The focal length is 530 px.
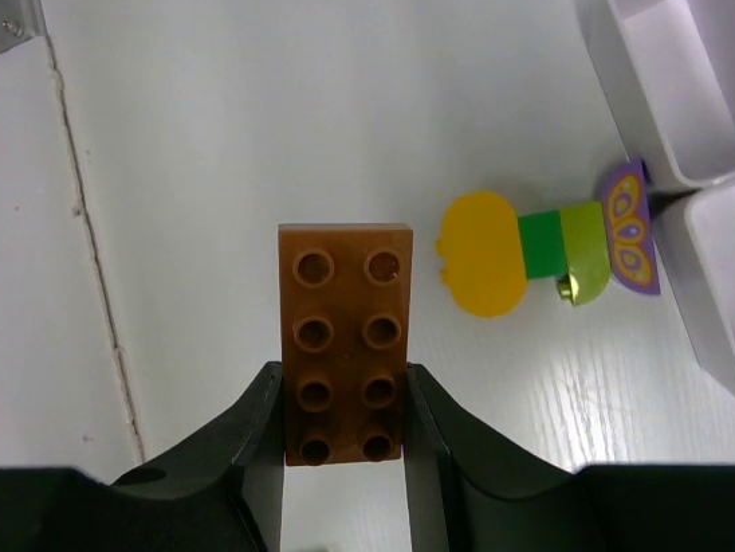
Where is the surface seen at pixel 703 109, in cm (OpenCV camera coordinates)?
(16.1, -8.0, 25.9)

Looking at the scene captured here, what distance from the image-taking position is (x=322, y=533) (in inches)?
13.08

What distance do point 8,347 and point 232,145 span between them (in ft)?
0.793

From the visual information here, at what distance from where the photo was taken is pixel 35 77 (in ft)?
1.216

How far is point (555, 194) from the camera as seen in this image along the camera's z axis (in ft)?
0.925

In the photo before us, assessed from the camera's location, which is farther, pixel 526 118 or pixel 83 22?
pixel 83 22

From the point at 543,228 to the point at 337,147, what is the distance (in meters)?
0.129

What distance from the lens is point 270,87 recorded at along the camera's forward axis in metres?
0.324

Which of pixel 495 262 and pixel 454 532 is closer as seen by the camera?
pixel 454 532

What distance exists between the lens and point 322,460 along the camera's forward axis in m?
0.132

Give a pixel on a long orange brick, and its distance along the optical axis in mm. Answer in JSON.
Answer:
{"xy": [346, 320], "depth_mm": 127}

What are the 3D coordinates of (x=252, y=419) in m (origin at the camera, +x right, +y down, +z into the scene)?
(-0.022, 0.027, 0.099)

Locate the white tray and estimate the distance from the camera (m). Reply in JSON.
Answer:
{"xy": [668, 92], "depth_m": 0.263}

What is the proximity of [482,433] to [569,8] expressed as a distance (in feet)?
0.848

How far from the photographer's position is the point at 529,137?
28.4 cm

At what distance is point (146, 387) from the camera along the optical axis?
1.194 ft

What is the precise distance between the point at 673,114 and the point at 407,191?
13.7 cm

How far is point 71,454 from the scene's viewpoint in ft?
1.254

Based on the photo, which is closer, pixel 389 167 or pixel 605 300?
pixel 605 300
